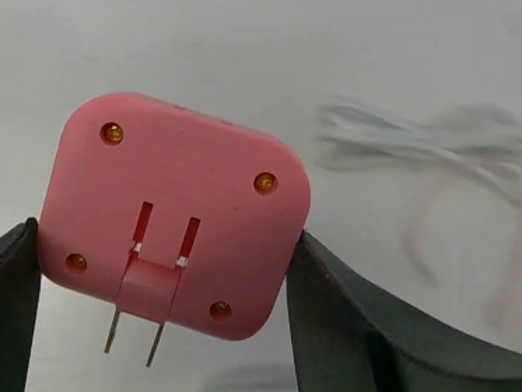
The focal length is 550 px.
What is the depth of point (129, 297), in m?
0.141
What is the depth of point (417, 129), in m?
0.435
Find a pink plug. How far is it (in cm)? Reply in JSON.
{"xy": [175, 210], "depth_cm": 13.7}
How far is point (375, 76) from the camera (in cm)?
43.8
